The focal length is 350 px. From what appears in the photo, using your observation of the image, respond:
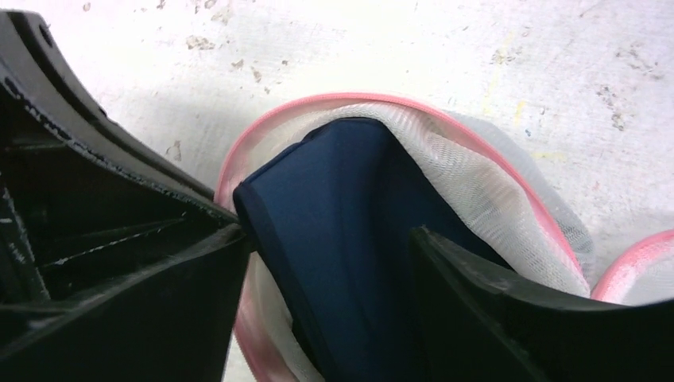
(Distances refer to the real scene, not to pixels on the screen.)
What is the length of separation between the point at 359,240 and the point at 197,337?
64 mm

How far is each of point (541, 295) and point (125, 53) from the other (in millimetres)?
291

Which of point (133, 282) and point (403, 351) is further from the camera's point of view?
point (403, 351)

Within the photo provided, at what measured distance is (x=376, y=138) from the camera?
137 millimetres

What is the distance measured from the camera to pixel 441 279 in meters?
0.11

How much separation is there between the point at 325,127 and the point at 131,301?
0.09 m

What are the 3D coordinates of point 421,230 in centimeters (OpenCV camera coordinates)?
(3.5, 1.6, 13.7)

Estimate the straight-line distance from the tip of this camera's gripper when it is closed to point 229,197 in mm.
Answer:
48

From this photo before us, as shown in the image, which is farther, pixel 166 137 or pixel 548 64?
pixel 166 137

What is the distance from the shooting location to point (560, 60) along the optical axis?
21.1 cm

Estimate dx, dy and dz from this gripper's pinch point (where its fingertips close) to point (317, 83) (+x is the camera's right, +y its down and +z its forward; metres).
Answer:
(-0.008, -0.089, 0.078)

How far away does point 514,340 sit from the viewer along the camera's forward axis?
0.07 metres

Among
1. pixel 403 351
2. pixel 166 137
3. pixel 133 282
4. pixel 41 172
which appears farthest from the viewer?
pixel 166 137

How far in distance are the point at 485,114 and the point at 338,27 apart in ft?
0.37

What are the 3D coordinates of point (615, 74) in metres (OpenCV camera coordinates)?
(0.169, -0.070, 0.205)

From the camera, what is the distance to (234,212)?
15.6cm

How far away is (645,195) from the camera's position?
19.2cm

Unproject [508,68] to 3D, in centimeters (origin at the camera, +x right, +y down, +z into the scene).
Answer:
(10.9, -7.6, 21.4)

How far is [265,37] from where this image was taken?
9.35 inches

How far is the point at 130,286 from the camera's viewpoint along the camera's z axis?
0.259 feet

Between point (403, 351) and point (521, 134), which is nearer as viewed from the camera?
point (403, 351)

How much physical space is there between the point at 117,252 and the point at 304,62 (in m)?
0.16

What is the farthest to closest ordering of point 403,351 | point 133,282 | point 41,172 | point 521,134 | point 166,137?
1. point 166,137
2. point 521,134
3. point 403,351
4. point 41,172
5. point 133,282

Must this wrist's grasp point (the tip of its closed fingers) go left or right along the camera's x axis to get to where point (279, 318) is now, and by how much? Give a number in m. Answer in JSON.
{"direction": "left", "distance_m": 0.021}

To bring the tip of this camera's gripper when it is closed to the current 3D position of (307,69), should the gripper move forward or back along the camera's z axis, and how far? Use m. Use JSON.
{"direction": "forward", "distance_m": 0.080}

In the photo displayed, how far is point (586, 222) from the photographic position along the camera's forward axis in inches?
7.61

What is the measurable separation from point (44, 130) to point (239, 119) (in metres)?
0.13
